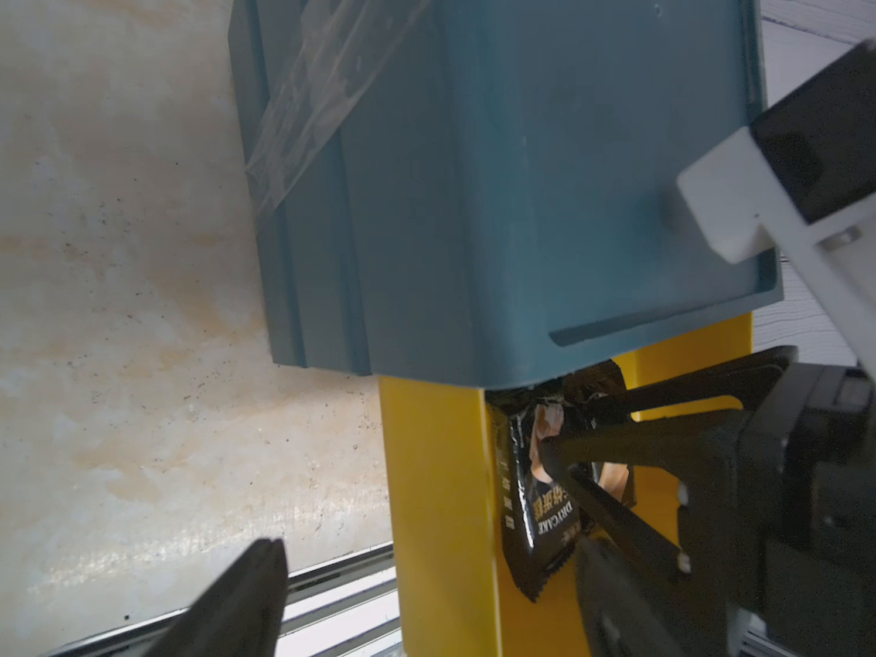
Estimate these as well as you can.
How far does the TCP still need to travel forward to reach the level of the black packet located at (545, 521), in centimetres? 5.5 cm
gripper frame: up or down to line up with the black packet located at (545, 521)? down
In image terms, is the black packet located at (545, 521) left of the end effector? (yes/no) no
